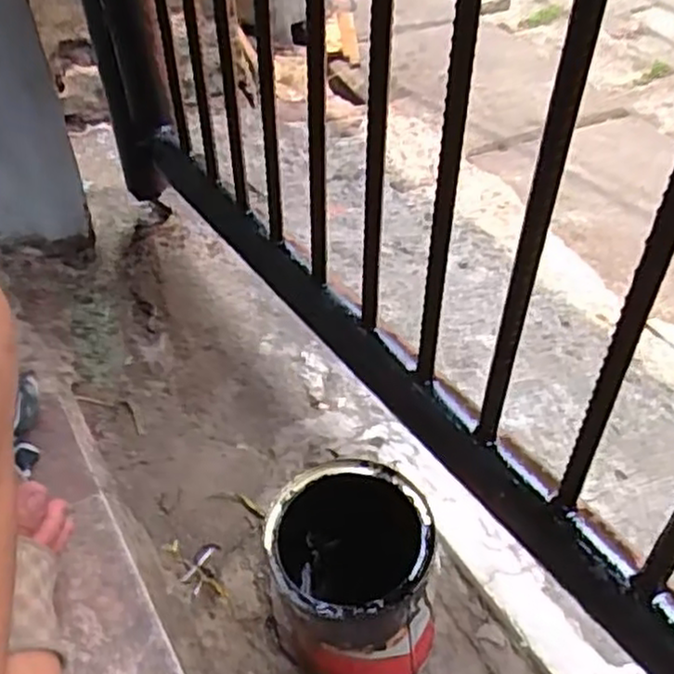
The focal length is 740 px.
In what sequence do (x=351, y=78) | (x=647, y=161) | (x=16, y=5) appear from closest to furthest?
1. (x=16, y=5)
2. (x=647, y=161)
3. (x=351, y=78)

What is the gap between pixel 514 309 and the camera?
408mm

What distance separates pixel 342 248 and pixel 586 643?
1.932 feet

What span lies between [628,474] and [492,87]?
131.7cm

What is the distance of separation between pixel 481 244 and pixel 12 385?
2.657 feet

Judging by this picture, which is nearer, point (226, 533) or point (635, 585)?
point (635, 585)

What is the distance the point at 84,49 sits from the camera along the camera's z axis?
4.637 ft

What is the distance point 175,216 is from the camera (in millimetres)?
888

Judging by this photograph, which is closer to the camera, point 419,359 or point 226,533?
point 419,359

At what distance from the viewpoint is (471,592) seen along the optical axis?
53.9 cm

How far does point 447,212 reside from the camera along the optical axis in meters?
0.427

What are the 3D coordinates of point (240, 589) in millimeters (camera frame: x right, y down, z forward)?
(-73, 191, 551)

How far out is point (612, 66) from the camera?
2016mm

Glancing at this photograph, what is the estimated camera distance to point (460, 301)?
3.117 feet

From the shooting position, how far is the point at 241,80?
169.9 cm

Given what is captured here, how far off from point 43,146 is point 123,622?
506mm

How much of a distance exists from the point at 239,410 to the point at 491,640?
0.297 meters

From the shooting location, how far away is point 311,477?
448mm

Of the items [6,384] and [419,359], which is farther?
[419,359]

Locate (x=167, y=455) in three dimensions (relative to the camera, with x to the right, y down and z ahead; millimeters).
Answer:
(-152, 106, 653)

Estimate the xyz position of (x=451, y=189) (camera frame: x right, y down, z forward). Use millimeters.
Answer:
(64, -82, 416)

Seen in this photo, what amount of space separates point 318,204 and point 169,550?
0.961 ft

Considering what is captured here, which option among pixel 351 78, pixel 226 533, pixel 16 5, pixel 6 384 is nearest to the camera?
pixel 6 384
